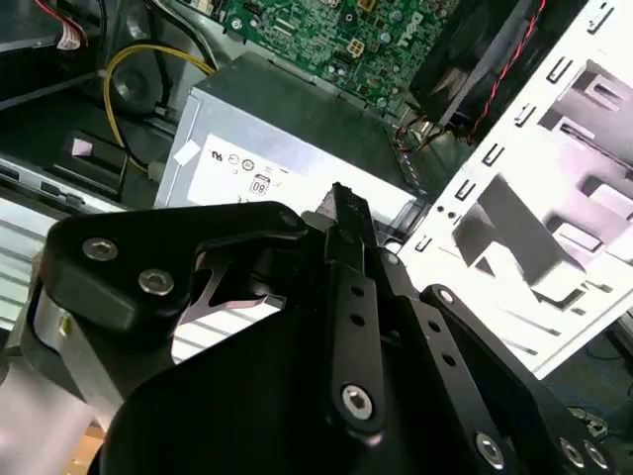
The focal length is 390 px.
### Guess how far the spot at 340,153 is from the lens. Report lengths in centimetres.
21.7 centimetres.

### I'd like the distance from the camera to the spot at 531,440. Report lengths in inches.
Maybe 3.2 inches.

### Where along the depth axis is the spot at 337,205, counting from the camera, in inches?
Maybe 5.7 inches.

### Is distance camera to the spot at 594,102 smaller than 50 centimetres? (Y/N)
Y.

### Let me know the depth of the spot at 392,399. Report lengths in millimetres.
Approximately 77 millimetres.

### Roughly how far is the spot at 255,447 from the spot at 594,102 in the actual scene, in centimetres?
roughly 38.5 centimetres

